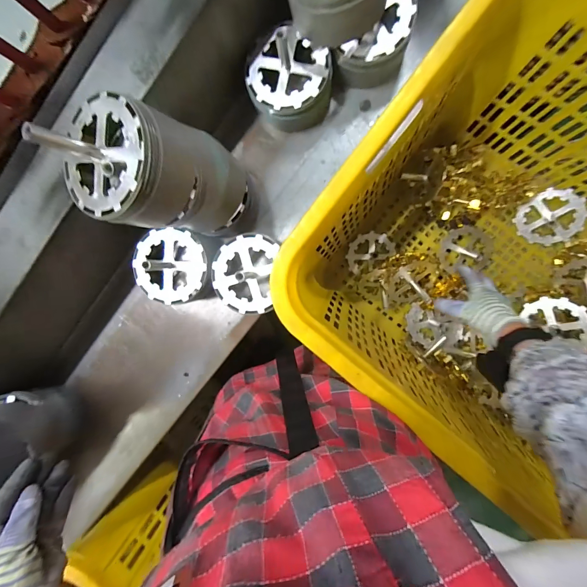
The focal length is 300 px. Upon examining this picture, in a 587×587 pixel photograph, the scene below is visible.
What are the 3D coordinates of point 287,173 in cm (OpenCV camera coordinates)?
(-1.1, -21.4, 52.8)

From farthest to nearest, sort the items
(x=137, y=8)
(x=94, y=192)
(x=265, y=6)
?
(x=265, y=6)
(x=137, y=8)
(x=94, y=192)

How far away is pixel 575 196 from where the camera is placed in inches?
25.21

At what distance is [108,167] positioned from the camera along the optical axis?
308 millimetres

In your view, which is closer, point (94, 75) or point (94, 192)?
point (94, 192)

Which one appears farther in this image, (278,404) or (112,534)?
(112,534)

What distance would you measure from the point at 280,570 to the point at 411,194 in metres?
0.744

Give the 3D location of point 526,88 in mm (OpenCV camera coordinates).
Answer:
(409, -360, 521)

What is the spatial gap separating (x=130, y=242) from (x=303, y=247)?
348mm

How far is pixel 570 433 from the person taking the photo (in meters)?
0.300

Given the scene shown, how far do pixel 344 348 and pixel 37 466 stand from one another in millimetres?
393

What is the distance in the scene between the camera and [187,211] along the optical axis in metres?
0.376

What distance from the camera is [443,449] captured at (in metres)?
0.413

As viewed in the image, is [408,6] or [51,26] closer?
[51,26]

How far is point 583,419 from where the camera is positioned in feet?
1.027

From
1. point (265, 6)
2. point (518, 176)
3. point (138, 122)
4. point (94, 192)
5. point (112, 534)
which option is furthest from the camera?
point (518, 176)

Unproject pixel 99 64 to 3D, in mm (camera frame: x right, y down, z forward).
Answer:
(-247, -292, 369)

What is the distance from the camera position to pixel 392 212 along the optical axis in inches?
30.19

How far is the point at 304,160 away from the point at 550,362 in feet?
1.484

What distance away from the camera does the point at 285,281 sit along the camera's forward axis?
40.9 cm

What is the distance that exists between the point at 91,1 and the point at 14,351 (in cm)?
53.2

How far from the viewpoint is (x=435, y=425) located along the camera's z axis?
0.421 meters

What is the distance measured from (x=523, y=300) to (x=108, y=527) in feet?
3.293
